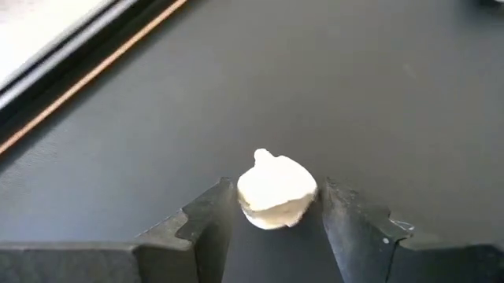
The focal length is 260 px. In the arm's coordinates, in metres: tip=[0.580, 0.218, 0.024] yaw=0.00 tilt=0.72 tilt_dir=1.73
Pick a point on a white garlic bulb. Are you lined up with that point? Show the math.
White garlic bulb: at (275, 200)
Spot straight below the gripper: (277, 188)
Offset right in the image ≈ -0.001 m
Offset up in the image ≈ -0.005 m
Image right, in the arm's axes = (cos(yaw), sin(yaw)) = (cos(0.00), sin(0.00)) = (1.000, 0.000)
Image up, in the arm's axes = (-sin(yaw), cos(yaw)) = (0.000, 1.000)
Move = offset right × image right + offset up × image up = -0.001 × (1.000, 0.000) + (-0.005) × (0.000, 1.000) = (-0.001, -0.005) m
Goal = tip + move = (0.580, 0.218) + (-0.001, -0.005) = (0.579, 0.213) m
Distance to move = √((-0.001)² + (-0.005)²) = 0.005 m
Lined up (within 0.02 m)? 0.005 < 0.02, so yes
